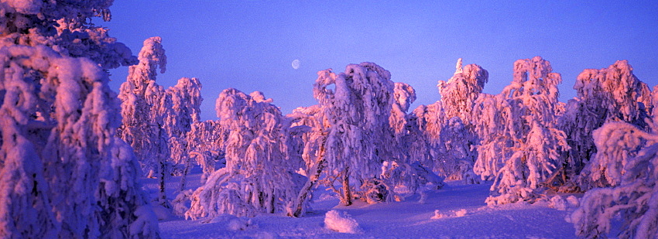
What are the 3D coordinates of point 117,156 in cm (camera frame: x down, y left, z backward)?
(36, 206, -440)

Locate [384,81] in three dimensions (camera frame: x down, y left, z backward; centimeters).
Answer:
(-123, -180, -1436)

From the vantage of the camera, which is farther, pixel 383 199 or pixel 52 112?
pixel 383 199

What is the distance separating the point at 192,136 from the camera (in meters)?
43.4

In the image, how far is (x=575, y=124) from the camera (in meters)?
16.9

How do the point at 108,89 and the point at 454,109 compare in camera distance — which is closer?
the point at 108,89

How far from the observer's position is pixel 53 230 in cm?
363

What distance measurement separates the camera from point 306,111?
17441 millimetres

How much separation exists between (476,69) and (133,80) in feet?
77.9

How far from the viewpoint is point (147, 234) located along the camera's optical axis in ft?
15.0

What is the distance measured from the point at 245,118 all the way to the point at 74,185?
11163 millimetres

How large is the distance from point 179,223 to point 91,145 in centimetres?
985

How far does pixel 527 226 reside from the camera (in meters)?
10.6

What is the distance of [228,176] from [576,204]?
36.3 feet

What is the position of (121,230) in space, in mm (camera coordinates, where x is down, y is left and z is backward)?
(1127, 2107, -4606)

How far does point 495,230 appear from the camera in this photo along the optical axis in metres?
10.1

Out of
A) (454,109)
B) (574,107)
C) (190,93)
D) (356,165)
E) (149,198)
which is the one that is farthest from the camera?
(454,109)

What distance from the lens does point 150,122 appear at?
22404mm

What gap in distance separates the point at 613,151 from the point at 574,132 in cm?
1227

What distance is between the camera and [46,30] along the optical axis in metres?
6.95

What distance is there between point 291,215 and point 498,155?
7582 mm

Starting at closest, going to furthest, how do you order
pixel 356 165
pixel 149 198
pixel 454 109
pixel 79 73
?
pixel 79 73 < pixel 149 198 < pixel 356 165 < pixel 454 109

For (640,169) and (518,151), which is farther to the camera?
(518,151)
